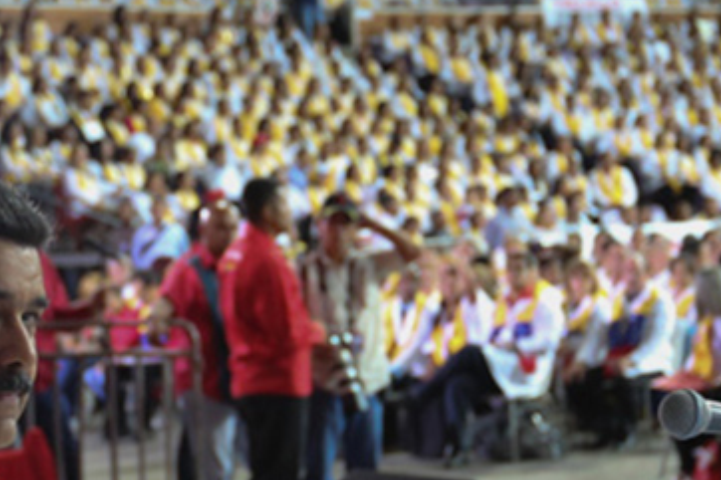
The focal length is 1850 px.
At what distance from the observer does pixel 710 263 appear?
37.2 ft

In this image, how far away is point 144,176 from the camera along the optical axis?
51.5 ft

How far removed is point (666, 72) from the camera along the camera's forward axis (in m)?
22.0

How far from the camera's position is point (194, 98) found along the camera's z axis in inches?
712

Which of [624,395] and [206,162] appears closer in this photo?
[624,395]

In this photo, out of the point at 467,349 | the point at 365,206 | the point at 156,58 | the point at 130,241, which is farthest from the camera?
the point at 156,58

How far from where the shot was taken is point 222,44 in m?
19.5

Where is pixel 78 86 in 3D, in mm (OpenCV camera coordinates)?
(-2669, -1453, 17710)

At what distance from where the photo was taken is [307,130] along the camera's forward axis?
17896 millimetres

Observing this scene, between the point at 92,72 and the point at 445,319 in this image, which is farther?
the point at 92,72

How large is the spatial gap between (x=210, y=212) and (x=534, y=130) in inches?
492

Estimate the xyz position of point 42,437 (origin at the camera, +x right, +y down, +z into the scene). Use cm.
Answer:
(-116, 72, 682)

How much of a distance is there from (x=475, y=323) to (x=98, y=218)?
3554 millimetres

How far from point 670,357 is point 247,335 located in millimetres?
4718

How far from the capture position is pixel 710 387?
942 cm

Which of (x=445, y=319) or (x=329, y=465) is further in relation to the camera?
(x=445, y=319)

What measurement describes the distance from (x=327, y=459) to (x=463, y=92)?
1319cm

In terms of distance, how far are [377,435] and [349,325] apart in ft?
1.85

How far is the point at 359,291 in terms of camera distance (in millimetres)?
8841

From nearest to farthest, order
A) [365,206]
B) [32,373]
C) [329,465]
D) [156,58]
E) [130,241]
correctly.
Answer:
[32,373]
[329,465]
[130,241]
[365,206]
[156,58]

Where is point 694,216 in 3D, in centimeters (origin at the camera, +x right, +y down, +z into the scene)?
(331, -24, 1824)

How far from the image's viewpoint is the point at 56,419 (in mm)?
7361

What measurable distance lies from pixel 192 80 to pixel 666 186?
497 centimetres
